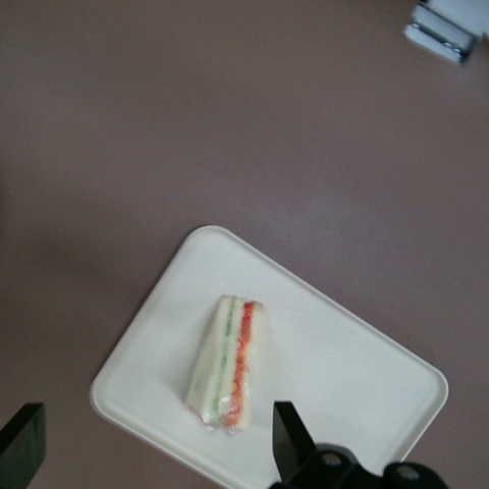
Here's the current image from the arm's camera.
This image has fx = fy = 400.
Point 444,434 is 0 mm above the tabletop.
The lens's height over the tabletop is 459 mm.
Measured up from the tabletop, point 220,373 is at 30 mm.
